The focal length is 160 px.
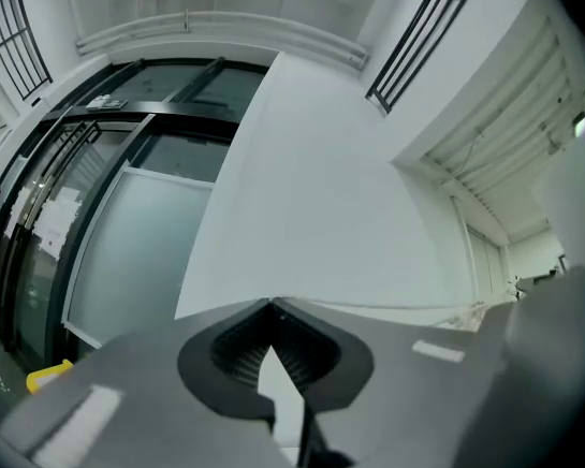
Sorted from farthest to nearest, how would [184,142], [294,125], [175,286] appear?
[184,142] > [294,125] > [175,286]

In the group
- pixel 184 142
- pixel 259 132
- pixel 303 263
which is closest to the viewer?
pixel 303 263

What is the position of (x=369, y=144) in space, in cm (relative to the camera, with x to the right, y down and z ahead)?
(66.8, -73.3, 120.3)

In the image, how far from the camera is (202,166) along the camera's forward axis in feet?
3.67

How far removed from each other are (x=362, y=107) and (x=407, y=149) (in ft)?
3.00

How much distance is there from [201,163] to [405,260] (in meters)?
1.61

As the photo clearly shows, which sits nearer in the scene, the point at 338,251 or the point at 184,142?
the point at 338,251

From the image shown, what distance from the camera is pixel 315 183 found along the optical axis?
0.84 m

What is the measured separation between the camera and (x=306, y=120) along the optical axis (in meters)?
1.04

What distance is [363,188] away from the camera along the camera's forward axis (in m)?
0.96

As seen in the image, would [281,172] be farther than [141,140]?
No

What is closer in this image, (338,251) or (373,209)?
(338,251)

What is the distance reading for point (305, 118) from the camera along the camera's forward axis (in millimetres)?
1048

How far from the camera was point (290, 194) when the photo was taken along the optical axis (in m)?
0.76

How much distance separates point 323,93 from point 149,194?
6.140 feet

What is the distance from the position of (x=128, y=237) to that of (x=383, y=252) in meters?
1.53

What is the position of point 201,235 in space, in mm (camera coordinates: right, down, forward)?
(-347, 11, 561)

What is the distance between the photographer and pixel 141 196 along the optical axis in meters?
0.83

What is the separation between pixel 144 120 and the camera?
0.89 m

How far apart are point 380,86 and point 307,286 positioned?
100.56 inches

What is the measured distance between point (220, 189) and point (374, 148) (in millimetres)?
1256

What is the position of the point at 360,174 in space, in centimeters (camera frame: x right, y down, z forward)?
(45.0, -38.1, 99.8)

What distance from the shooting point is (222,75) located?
1.82 m
